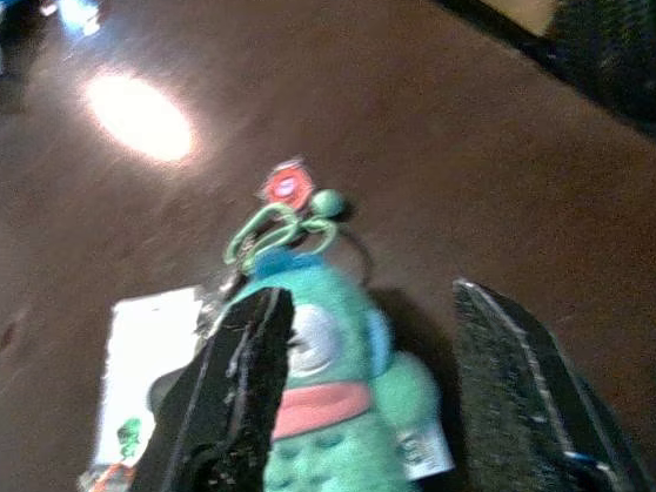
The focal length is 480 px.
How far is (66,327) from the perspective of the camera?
273 millimetres

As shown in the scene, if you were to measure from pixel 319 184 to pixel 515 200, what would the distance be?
0.085 meters

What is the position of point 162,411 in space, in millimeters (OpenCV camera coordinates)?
(-26, 26, 74)

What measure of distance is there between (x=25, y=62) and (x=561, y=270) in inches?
18.14

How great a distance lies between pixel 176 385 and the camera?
0.078m

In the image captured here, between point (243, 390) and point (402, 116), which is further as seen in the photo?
point (402, 116)

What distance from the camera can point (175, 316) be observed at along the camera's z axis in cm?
23.4

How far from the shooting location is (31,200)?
33.6cm

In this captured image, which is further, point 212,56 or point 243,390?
point 212,56

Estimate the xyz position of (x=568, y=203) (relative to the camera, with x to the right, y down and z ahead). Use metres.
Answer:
(0.083, -0.015, 0.168)

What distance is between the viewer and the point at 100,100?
33.5 centimetres

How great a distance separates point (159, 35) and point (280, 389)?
1.010 ft

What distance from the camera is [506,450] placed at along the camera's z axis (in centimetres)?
7.8

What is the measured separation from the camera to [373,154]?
8.31 inches

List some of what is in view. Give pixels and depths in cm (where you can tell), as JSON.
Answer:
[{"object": "white card", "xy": [148, 352], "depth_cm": 23.5}, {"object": "green plush toy", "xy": [323, 435], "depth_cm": 14.7}, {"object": "red tag", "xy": [286, 186], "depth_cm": 22.7}, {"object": "green ring", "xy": [270, 231]}]

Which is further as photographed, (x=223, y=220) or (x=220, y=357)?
(x=223, y=220)

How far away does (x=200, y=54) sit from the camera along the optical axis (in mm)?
296

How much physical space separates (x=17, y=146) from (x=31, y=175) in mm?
47
